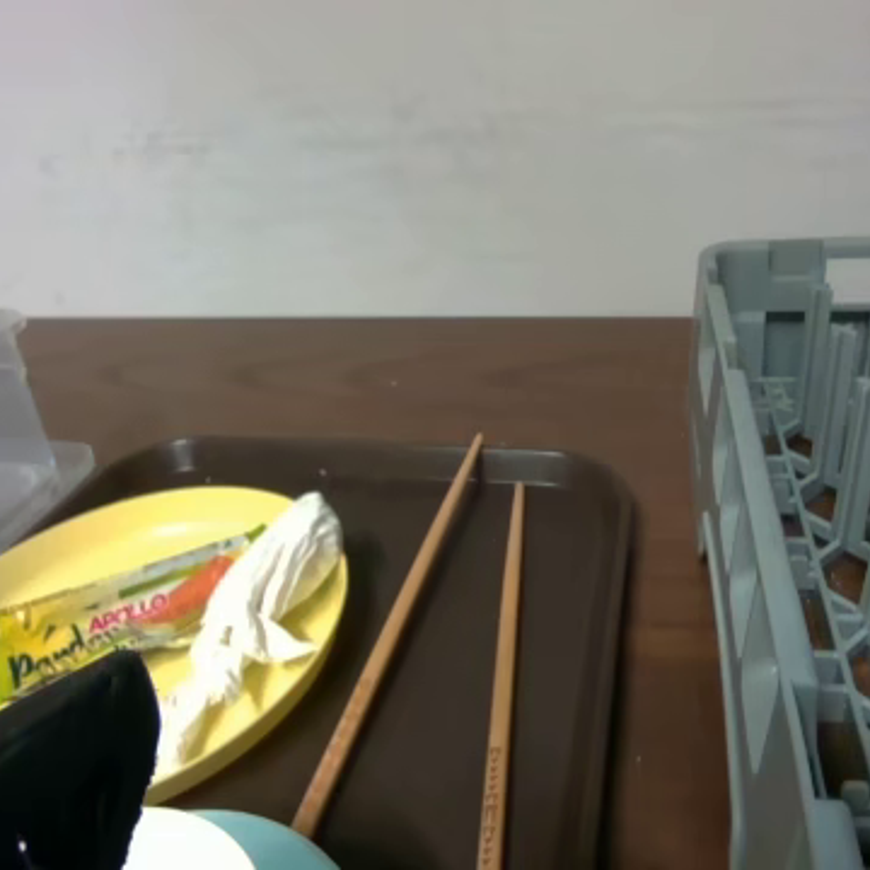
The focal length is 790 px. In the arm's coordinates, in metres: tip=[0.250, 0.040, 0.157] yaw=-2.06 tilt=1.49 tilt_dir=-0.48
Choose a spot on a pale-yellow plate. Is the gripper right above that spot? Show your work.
Pale-yellow plate: at (134, 532)
Where the gripper would land: below the image
Gap right in the image ≈ -0.209 m
Gap up in the image ≈ 0.242 m
Image right, in the arm's axes = (cos(yaw), sin(yaw)) = (cos(-2.06), sin(-2.06)) = (-0.470, -0.883)
Image up, in the arm's axes = (-sin(yaw), cos(yaw)) = (0.883, -0.470)
Move = gap right × image right + gap up × image up = -0.209 × (-0.470, -0.883) + 0.242 × (0.883, -0.470) = (0.312, 0.071) m
New position = tip + move = (0.250, 0.040) + (0.312, 0.071) = (0.562, 0.111) m
Length of the move = √(0.312² + 0.071²) = 0.320 m
Lined up (within 0.02 m)? 0.320 ≥ 0.02, so no
